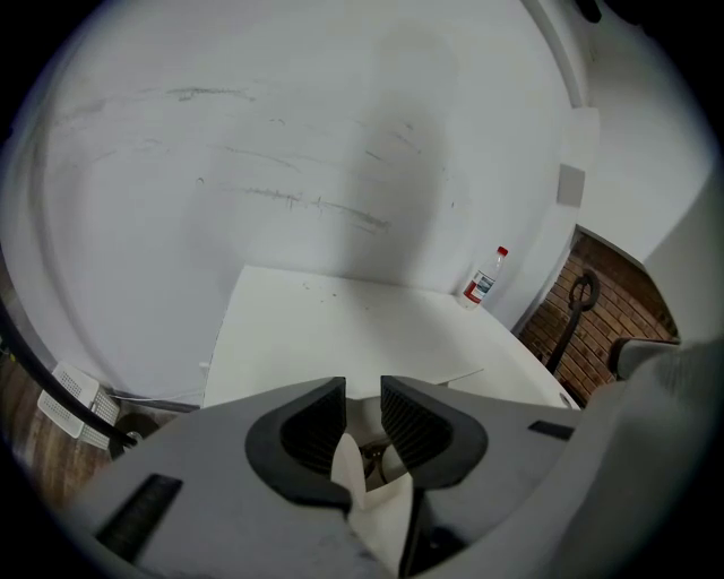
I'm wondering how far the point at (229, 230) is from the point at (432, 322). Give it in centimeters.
approx. 45.6 centimeters
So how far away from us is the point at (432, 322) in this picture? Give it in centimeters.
approx. 36.9 centimeters
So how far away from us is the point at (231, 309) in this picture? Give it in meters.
approx. 0.199 meters
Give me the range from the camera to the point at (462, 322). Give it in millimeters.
approx. 429 millimeters
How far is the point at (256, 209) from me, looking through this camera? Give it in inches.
approx. 10.0 inches
